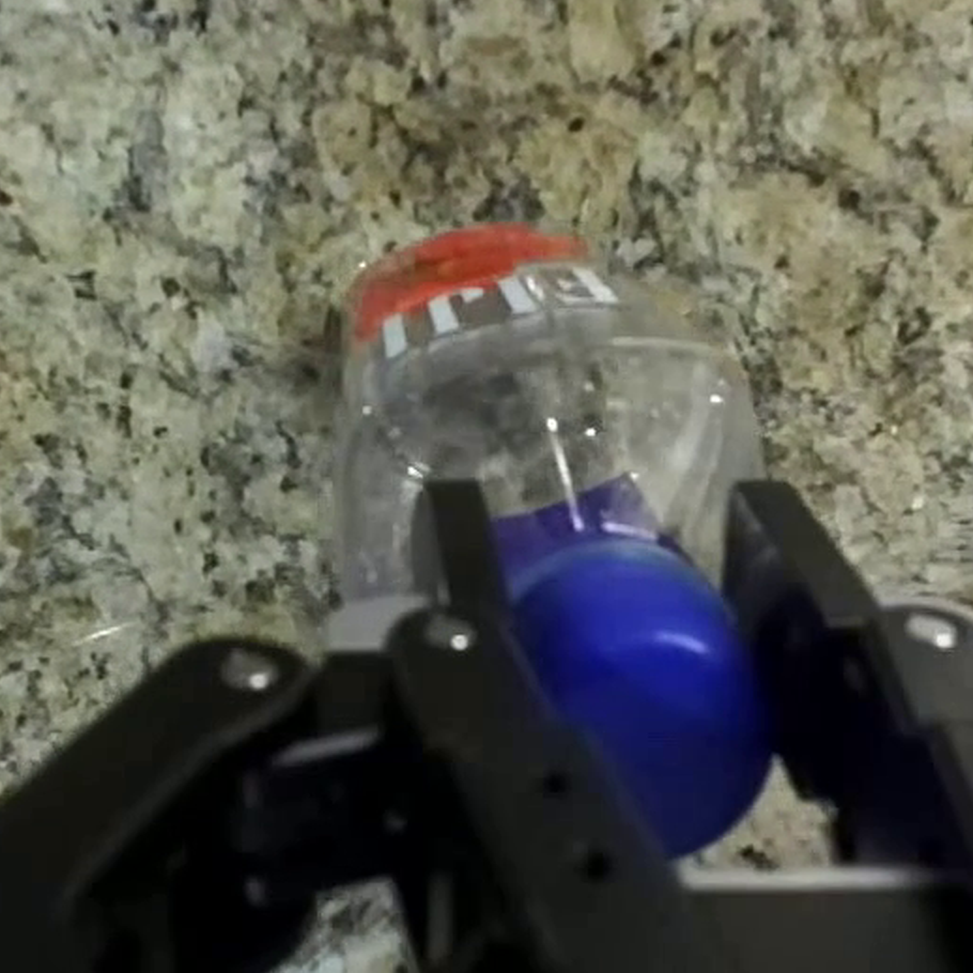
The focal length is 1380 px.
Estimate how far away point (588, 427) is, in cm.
19.0
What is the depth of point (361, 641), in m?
0.135
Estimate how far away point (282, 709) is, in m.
0.120
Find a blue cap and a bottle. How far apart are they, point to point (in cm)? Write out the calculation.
Blue cap: pixel (626, 628), depth ~ 14.2 cm
Bottle: pixel (534, 387), depth ~ 19.8 cm
Difference in the image plane ~ 2.8 cm
Depth difference = 19.8 - 14.2 = 5.6 cm
Distance = sqrt(difference in the image plane**2 + depth difference**2) = sqrt(2.8**2 + 5.6**2) = 6.3 cm
